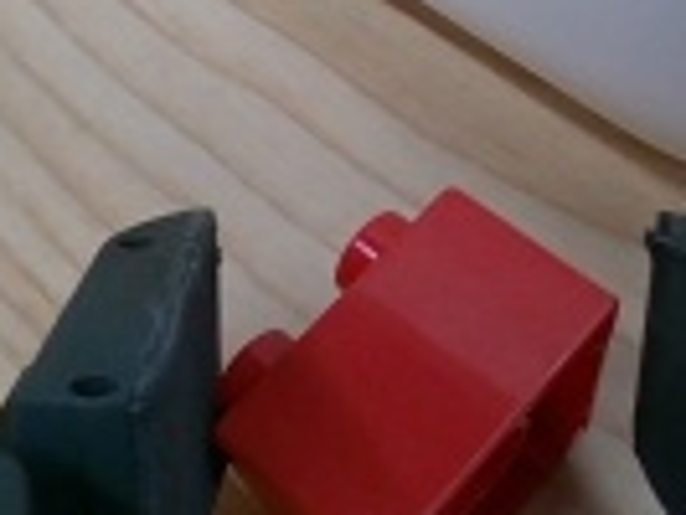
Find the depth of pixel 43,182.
14.6 centimeters
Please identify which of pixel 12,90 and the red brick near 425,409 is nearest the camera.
the red brick near 425,409
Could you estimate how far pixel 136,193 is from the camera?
14.4 centimeters
